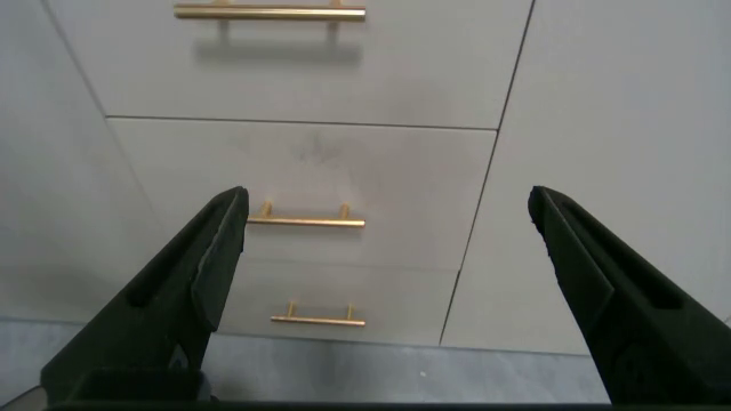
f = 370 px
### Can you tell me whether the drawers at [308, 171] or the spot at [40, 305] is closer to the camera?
the drawers at [308, 171]

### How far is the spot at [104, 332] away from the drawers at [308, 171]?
about 34 centimetres

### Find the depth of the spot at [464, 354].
about 75 centimetres

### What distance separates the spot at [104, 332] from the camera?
about 7 centimetres

